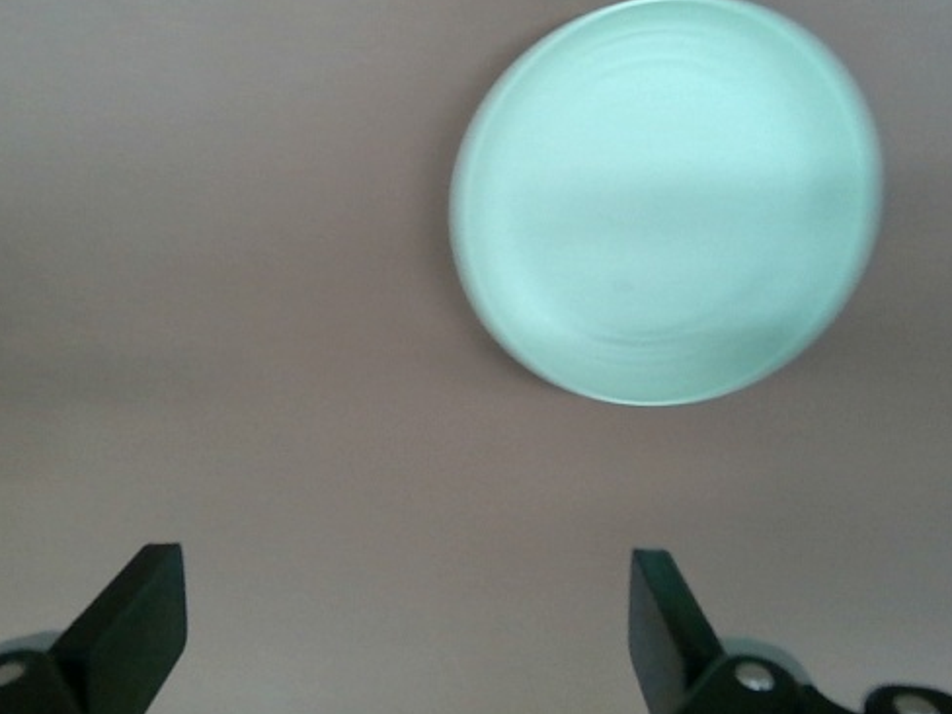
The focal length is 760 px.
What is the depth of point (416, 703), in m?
0.521
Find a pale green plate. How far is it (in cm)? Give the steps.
Location: (666, 184)
Edge pixels: (451, 199), (878, 199)
Span in pixels = 878 - 451 = 427 px
Actual span ~ 23.2 cm
Distance from the camera = focal length * actual span / span in pixels = 760 * 23.2 / 427 = 41.3 cm
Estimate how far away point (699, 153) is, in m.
0.419
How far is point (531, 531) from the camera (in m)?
0.485
